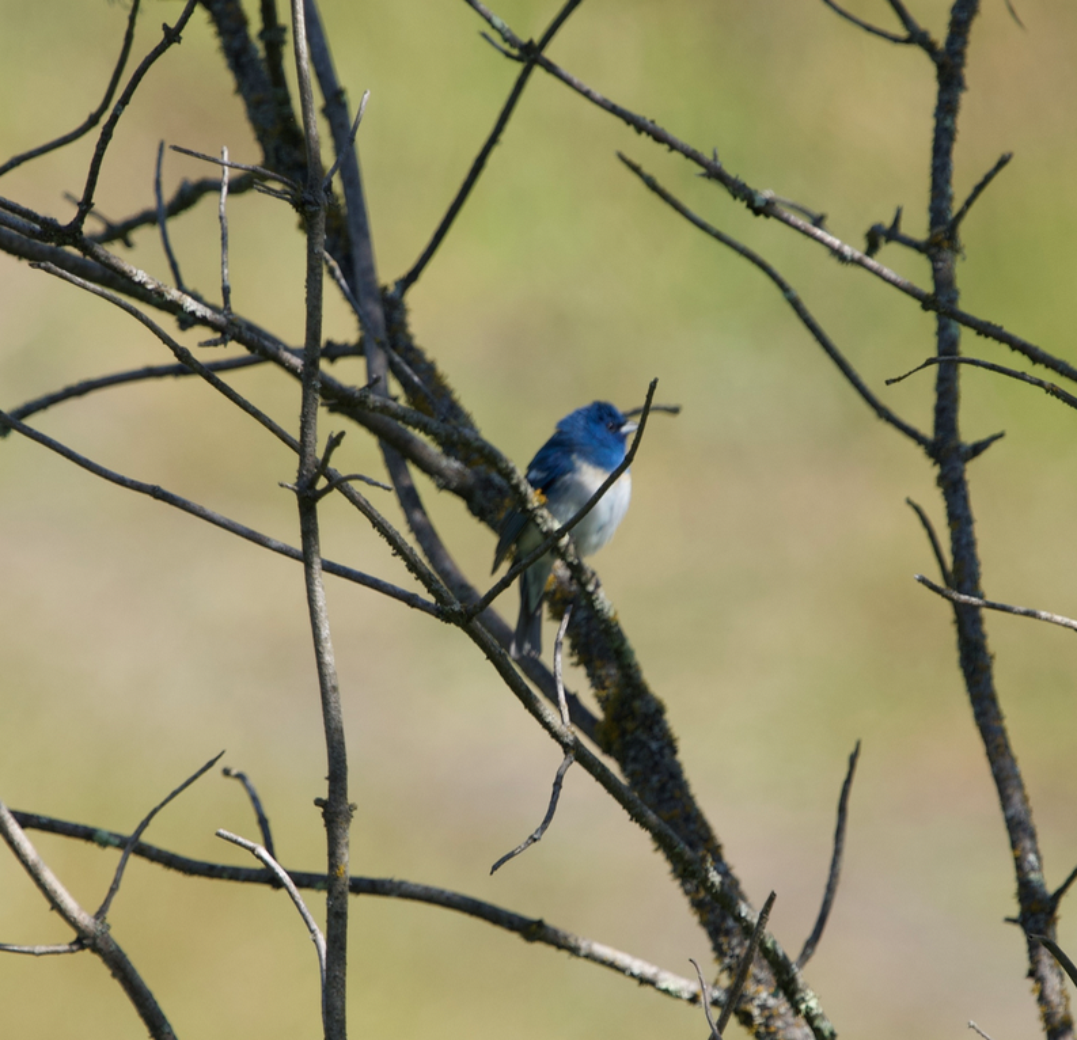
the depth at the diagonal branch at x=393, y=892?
797 millimeters.
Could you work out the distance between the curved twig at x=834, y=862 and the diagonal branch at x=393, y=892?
227 millimeters.
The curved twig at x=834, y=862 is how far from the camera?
844 millimeters.
